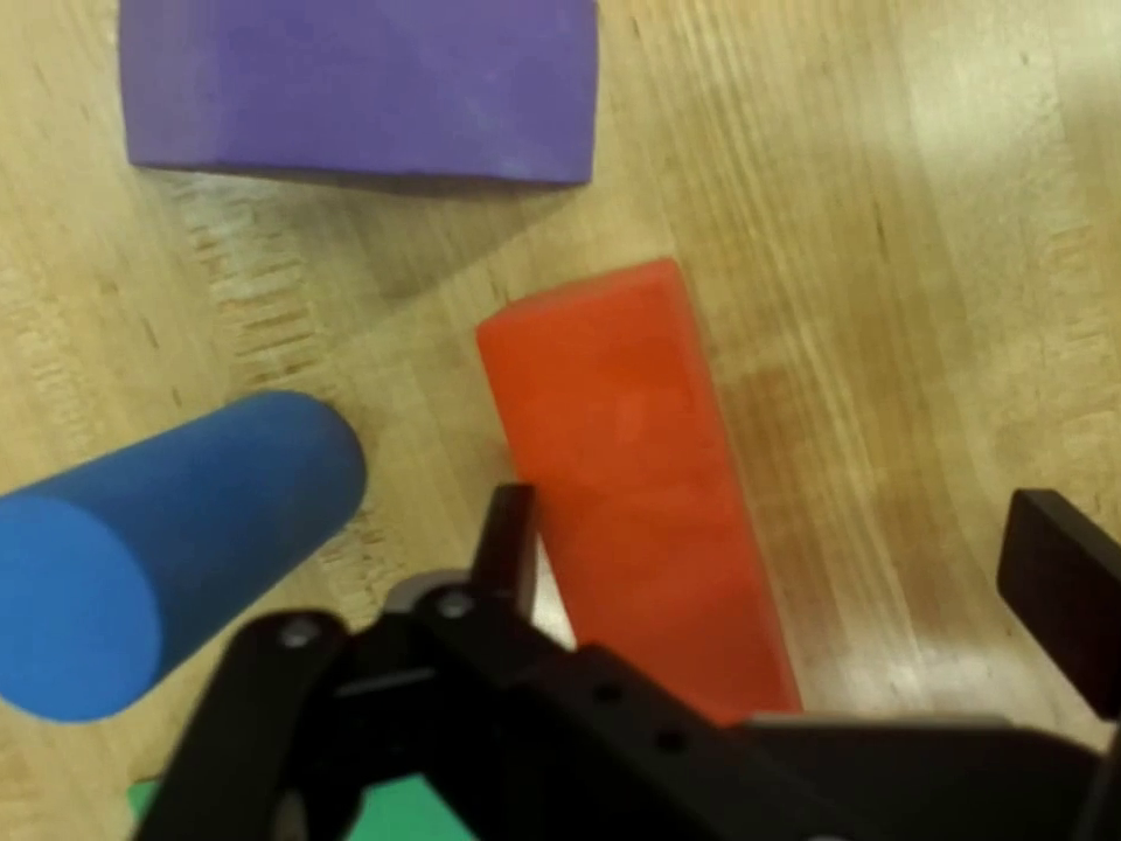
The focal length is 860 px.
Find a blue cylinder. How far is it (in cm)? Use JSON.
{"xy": [155, 556], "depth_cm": 13.1}
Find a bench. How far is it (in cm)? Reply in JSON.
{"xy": [914, 293], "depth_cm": 17.8}
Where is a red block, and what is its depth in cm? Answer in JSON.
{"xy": [634, 479], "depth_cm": 15.4}
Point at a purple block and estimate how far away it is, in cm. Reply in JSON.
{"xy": [366, 87], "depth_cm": 14.7}
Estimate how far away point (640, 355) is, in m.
0.148
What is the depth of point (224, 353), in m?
0.203
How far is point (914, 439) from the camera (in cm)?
18.6
